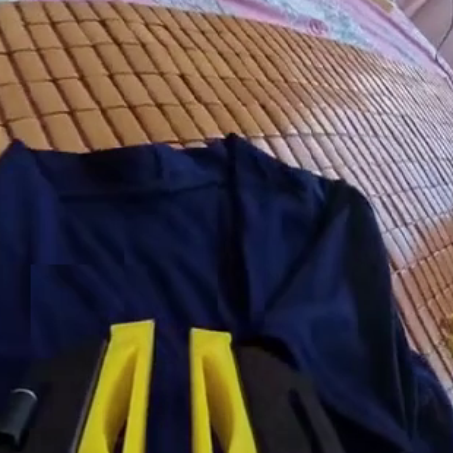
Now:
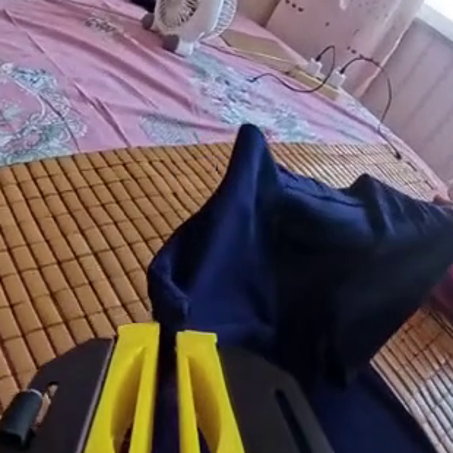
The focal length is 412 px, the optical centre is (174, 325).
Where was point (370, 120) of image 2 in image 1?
[425, 45]
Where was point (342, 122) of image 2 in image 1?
[396, 38]
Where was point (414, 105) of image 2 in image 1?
out of view
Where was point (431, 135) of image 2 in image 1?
out of view
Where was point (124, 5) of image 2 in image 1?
out of view
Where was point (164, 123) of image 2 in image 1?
out of view
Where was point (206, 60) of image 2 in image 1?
out of view
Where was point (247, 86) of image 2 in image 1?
out of view
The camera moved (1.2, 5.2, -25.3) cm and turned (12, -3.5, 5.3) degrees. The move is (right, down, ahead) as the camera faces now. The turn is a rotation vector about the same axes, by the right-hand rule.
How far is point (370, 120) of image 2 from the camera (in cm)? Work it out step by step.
Match in image 1: (425, 45)
Lens distortion: too large to triangulate
Depth by eye ~ 123.1 cm
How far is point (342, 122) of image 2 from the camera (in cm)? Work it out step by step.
Match in image 1: (396, 38)
Lens distortion: too large to triangulate
Depth by eye ~ 113.2 cm
